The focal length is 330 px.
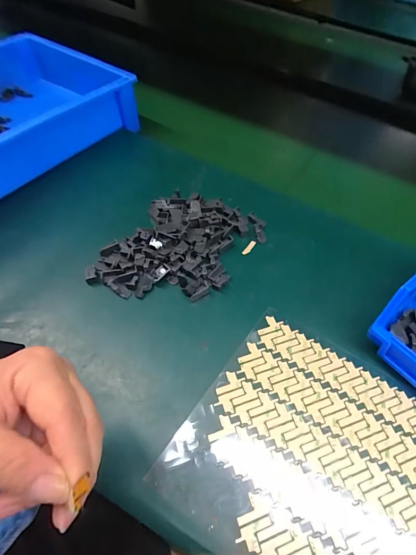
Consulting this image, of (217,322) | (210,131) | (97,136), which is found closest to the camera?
(217,322)

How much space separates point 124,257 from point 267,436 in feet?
0.748

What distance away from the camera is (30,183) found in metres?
0.433

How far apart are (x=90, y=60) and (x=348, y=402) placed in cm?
54.9

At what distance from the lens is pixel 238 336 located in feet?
0.992

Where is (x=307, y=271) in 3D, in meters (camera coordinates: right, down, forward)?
(0.112, -0.004, 0.349)

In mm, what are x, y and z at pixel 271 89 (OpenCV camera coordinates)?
(139, -379, 695)

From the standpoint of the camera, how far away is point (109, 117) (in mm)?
472

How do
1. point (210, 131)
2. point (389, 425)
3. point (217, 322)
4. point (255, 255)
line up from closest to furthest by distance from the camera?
1. point (389, 425)
2. point (217, 322)
3. point (255, 255)
4. point (210, 131)

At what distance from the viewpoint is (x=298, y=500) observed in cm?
21.9

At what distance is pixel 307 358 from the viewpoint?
28.3 cm

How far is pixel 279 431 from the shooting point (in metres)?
0.249

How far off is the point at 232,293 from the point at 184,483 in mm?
174

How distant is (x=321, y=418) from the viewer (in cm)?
25.2

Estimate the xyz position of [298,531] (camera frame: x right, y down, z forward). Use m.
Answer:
(0.064, 0.180, 0.208)

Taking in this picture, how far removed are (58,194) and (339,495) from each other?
0.432m

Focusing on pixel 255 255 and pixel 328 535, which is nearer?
pixel 328 535

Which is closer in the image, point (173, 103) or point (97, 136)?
point (97, 136)

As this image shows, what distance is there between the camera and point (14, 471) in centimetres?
14.9

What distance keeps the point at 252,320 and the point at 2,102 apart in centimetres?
49.1

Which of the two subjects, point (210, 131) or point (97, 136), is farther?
point (210, 131)

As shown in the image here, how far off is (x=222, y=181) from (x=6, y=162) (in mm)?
234

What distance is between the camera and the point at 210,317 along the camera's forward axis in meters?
0.320
